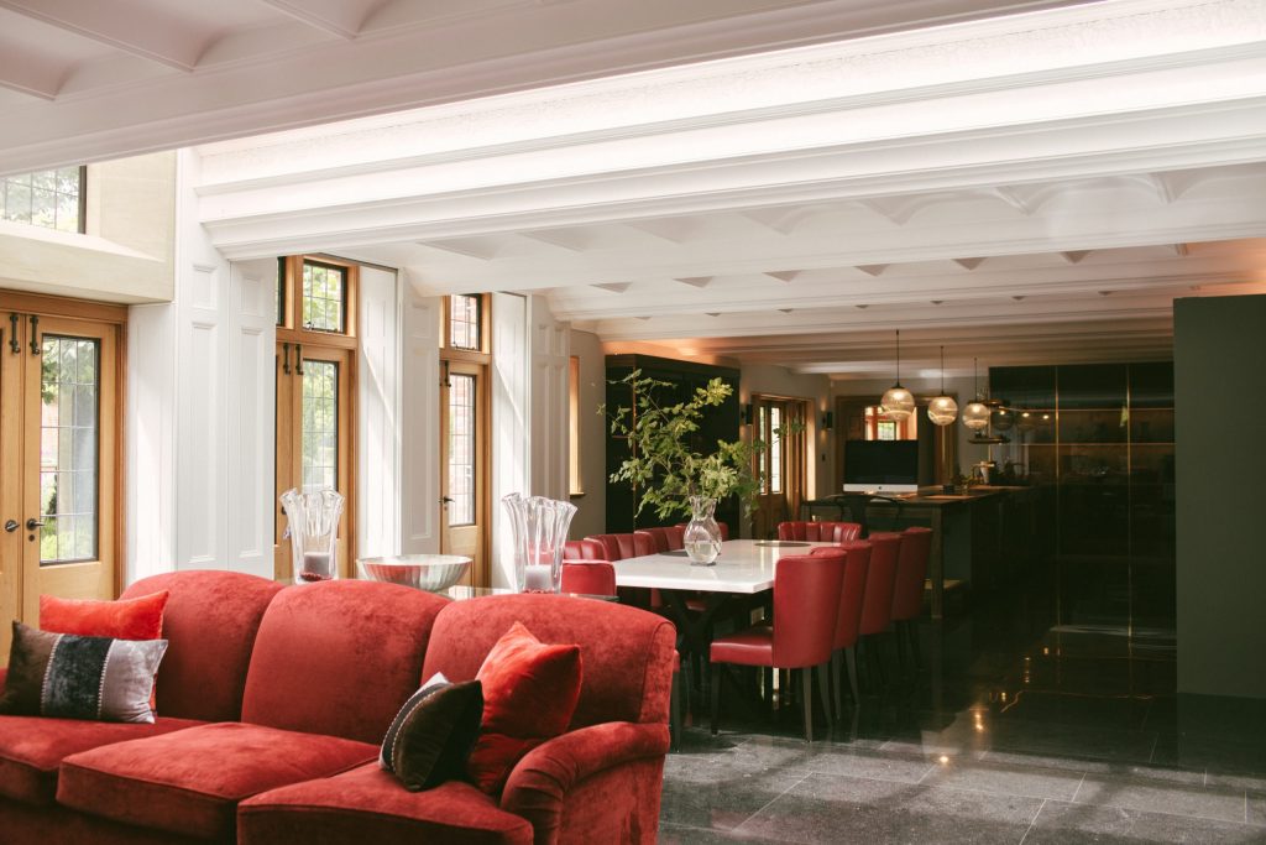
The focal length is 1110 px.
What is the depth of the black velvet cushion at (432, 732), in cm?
303.9
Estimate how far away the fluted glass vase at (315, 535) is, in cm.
456.2
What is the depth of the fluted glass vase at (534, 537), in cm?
406.2
